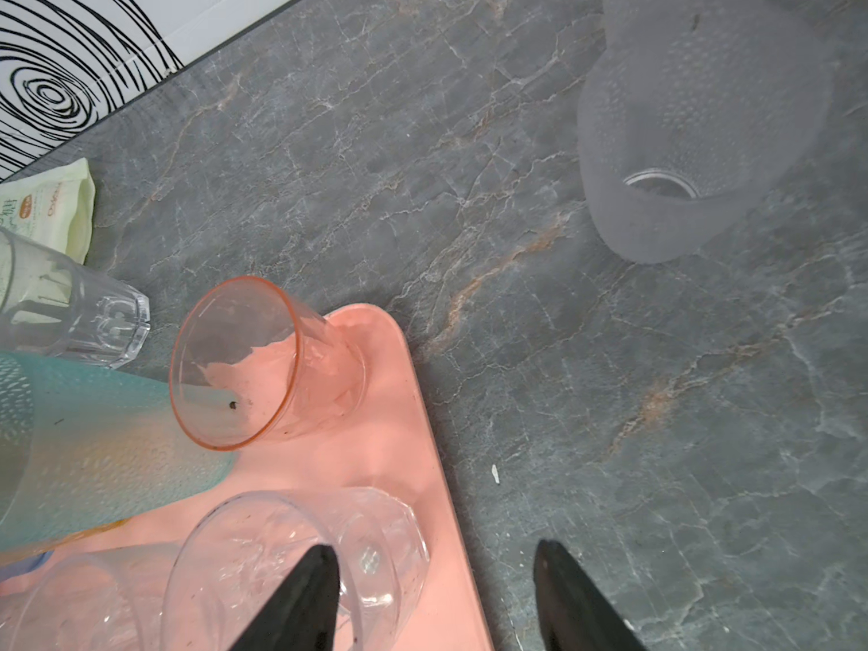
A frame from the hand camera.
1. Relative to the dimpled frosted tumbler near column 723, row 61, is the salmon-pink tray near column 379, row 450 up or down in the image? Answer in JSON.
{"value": "down"}
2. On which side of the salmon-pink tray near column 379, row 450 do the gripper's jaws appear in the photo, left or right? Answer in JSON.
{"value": "right"}
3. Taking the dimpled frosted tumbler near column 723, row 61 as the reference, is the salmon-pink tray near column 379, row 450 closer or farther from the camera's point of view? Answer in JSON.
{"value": "farther"}
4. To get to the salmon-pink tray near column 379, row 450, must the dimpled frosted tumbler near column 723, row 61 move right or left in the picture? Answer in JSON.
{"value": "left"}
